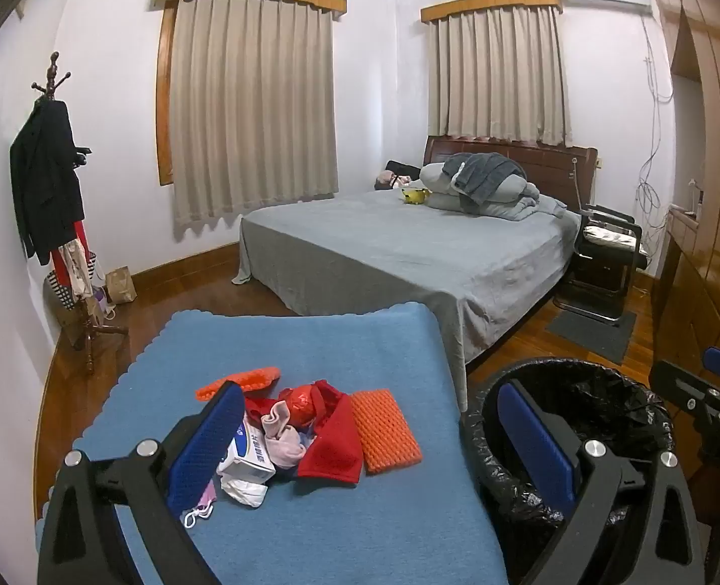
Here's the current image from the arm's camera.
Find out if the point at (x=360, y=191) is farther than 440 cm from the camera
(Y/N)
N.
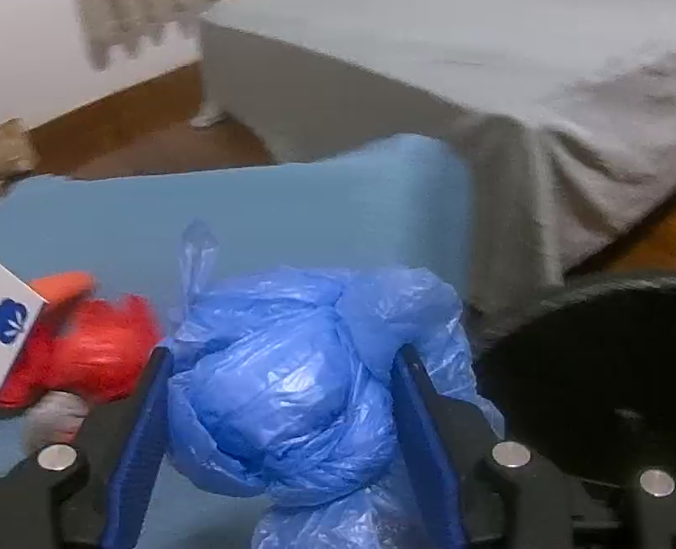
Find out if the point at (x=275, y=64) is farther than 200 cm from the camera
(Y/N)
N.
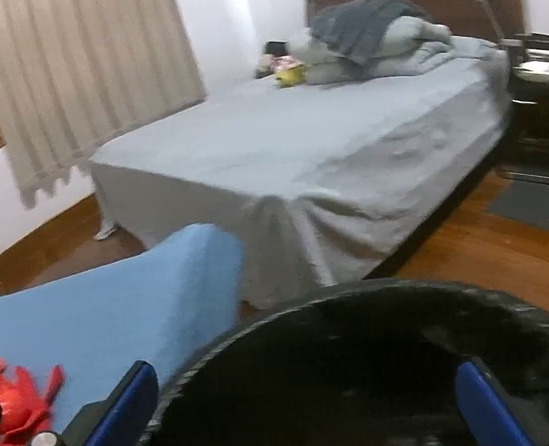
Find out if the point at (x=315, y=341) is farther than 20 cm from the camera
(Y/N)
Y.
